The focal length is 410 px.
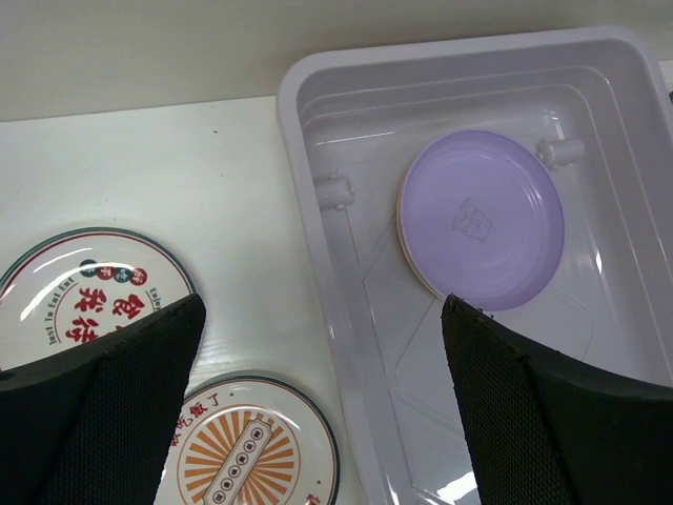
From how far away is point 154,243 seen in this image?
0.387 meters

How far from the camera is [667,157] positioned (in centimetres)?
41.2

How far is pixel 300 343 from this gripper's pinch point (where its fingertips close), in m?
0.275

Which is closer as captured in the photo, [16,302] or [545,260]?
[16,302]

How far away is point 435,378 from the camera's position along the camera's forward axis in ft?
1.417

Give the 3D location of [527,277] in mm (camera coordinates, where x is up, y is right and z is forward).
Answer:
(-24, 216, 464)

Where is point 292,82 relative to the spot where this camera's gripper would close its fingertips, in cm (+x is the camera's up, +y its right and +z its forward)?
(15.8, -2.9, 18.5)

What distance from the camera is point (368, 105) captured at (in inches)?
16.26

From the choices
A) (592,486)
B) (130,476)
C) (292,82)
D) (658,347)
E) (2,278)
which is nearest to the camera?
(592,486)

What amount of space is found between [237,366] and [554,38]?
0.439 m

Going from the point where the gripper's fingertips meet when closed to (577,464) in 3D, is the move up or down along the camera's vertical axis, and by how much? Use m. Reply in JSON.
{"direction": "down", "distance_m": 0.017}

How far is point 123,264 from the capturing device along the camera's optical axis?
0.388 meters

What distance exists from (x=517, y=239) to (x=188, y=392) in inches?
15.18

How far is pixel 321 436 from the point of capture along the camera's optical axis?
1.296ft

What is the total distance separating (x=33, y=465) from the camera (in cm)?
6.7

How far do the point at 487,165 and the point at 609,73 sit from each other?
0.156 meters

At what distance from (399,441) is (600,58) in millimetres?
450

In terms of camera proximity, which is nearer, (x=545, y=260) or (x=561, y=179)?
(x=545, y=260)

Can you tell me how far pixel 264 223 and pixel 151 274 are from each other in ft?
0.388

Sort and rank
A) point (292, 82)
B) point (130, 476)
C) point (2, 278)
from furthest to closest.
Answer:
point (2, 278), point (292, 82), point (130, 476)

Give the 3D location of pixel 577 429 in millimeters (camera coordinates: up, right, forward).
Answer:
(-27, 38, 64)

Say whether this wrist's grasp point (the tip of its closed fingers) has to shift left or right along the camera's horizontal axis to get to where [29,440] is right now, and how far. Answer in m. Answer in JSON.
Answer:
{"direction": "left", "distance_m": 0.043}

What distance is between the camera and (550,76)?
0.449 meters

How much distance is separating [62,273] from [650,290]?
60.5cm

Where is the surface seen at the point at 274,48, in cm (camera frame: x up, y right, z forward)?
(18.7, -5.5, 37.0)

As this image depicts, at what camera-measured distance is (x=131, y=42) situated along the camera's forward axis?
0.324 metres

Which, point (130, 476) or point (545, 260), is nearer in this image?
point (130, 476)
